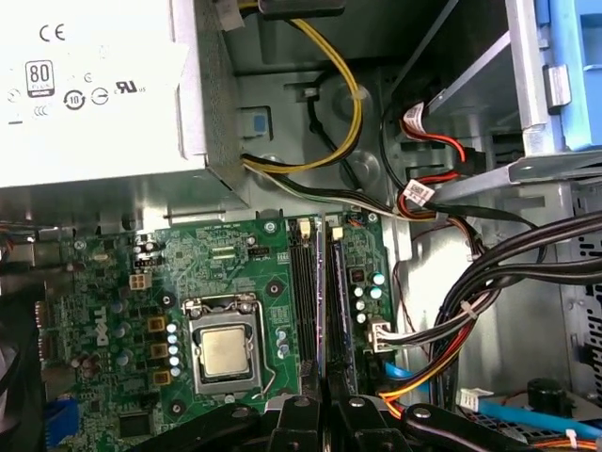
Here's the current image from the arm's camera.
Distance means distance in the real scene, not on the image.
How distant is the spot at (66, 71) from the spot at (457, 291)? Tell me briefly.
Best guess: 21.5 cm.
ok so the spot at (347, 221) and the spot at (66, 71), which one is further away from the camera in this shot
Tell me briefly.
The spot at (347, 221) is more distant.
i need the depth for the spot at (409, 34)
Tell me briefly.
The camera is 23.2 cm from the spot at (409, 34).
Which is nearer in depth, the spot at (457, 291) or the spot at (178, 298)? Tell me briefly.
The spot at (457, 291) is the nearer one.
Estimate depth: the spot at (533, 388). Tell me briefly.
I'd estimate 25.9 cm.
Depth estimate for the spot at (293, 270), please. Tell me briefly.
25.8 cm from the camera.
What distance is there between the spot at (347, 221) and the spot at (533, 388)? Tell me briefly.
Somewhere around 17.6 cm.
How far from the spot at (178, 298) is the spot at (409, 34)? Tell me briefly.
I get 23.1 cm.
